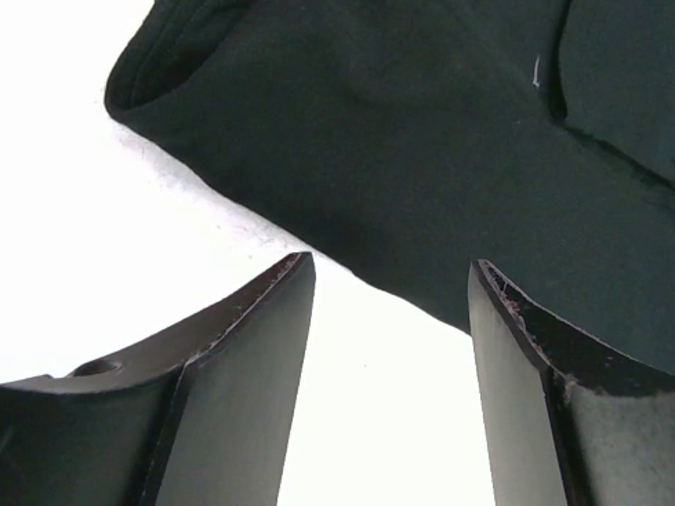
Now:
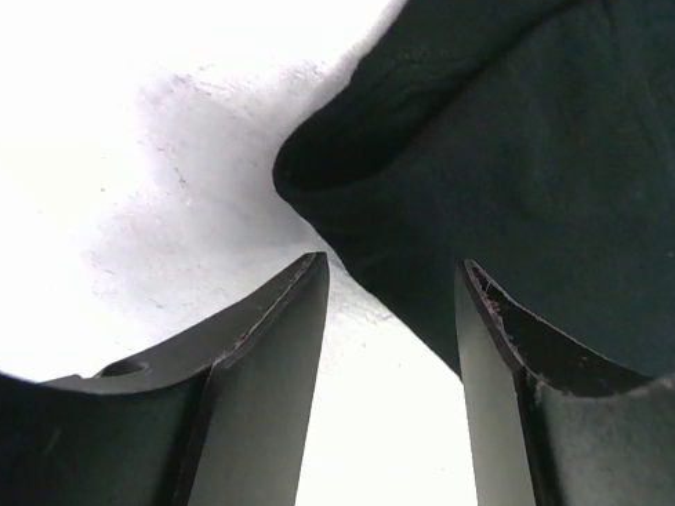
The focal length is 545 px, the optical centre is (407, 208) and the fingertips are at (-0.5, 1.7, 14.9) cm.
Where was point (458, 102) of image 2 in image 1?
[257, 5]
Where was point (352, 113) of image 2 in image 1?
[164, 33]
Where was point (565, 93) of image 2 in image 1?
out of view
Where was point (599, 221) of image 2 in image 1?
[433, 98]
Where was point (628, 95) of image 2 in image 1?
out of view
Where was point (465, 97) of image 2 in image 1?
out of view
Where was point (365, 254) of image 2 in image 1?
[210, 158]
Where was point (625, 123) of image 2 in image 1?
[428, 3]
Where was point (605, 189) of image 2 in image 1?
[426, 67]
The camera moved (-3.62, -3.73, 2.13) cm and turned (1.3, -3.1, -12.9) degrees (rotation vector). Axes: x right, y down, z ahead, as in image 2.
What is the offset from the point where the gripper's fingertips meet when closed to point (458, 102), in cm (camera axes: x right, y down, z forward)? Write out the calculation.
Match in image 1: (257, 5)
Lens distortion: small
Corrected for the turn = (257, 5) rotated by (-1.3, 3.1, 12.9) degrees = (336, -3)
Disparity in x = 336 − 458 = -122 px
Pixels from centre = 336 − 407 = -71 px
Depth = (focal length × move right − pixels from centre × move ahead) ÷ disparity = (545 × (-3.62) − (-71) × 2.13) ÷ (-122) = (-1972.9 − (-151.23)) ÷ (-122) = -1821.67 ÷ (-122) = 14.9 cm
Right of the camera = (x − centre x) × depth ÷ focal length = (458 − 407) × 14.9 ÷ 545 = 1.4 cm
Down from the camera = (y − centre y) × depth ÷ focal length = (102 − 208) × 14.9 ÷ 545 = -2.9 cm
From the fingertips = (right, down, depth) − fingertips = (1.4, -2.9, 14.9) − (-0.5, 1.7, 14.9) = (1.9, -4.6, 0.0) cm
Would closing now pinch that exact spot? no
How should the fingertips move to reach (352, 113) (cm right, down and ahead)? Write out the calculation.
Match in image 1: (164, 33)
Lens distortion: small
Corrected for the turn = (164, 33) rotated by (-1.3, 3.1, 12.9) degrees = (242, 5)
Disparity in x = 242 − 352 = -110 px
Pixels from centre = 242 − 407 = -165 px
Depth = (focal length × move right − pixels from centre × move ahead) ÷ disparity = (545 × (-3.62) − (-165) × 2.13) ÷ (-110) = (-1972.9 − (-351.45)) ÷ (-110) = -1621.45 ÷ (-110) = 14.7 cm
Right of the camera = (x − centre x) × depth ÷ focal length = (352 − 407) × 14.7 ÷ 545 = -1.5 cm
Down from the camera = (y − centre y) × depth ÷ focal length = (113 − 208) × 14.7 ÷ 545 = -2.6 cm
From the fingertips = (right, down, depth) − fingertips = (-1.5, -2.6, 14.7) − (-0.5, 1.7, 14.9) = (-1.0, -4.3, -0.2) cm
Would closing now pinch that exact spot? no
